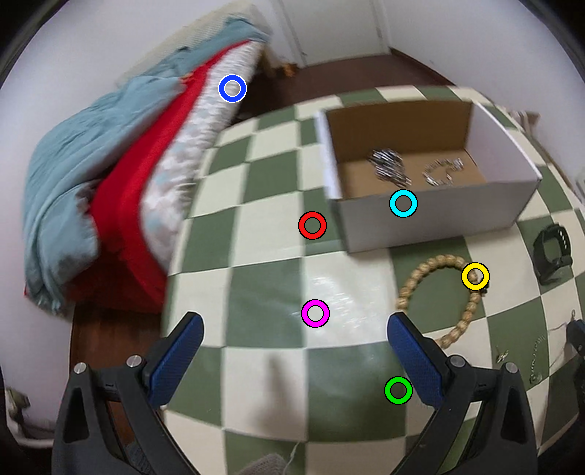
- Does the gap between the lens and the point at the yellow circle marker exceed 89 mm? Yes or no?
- Yes.
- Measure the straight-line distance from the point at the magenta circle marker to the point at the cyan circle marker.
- 107 mm.
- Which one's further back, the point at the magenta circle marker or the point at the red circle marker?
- The point at the red circle marker.
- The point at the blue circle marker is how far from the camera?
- 602 mm.
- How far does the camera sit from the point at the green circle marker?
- 126 mm.
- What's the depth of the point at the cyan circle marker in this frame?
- 129 mm.
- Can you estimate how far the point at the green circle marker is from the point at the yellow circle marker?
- 107 mm.
